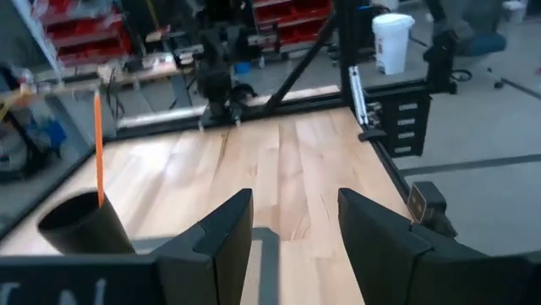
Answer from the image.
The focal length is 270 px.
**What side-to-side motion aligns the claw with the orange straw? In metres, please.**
That's 0.211 metres to the left.

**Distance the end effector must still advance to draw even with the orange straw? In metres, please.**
0.202 metres along the approach axis.

